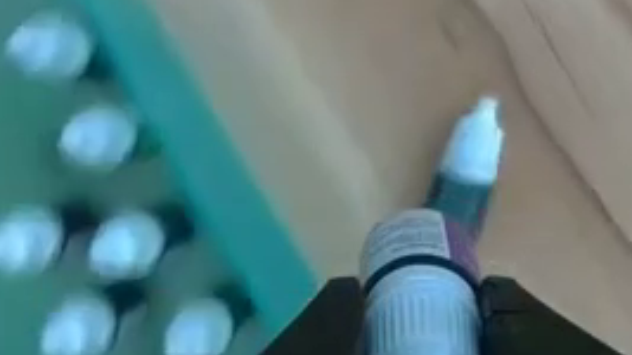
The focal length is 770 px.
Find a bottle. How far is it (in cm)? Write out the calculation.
Location: (140, 233)
Endpoints: (136, 209), (145, 274)
Span in the image = √((145 - 136)² + (274 - 209)²) = 66 px
True span ≈ 2.0 cm
Distance from the camera = focal length × true span / span in the image = 770 × 2.0 / 66 = 23.3 cm
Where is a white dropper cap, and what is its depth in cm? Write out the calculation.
Location: (46, 41)
Endpoints: (15, 30), (87, 66)
Span in the image = √((87 - 15)² + (66 - 30)²) = 80 px
True span ≈ 2.3 cm
Distance from the camera = focal length × true span / span in the image = 770 × 2.3 / 80 = 22.1 cm
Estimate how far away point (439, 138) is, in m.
0.248
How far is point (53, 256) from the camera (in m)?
0.243
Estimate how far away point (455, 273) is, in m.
0.109
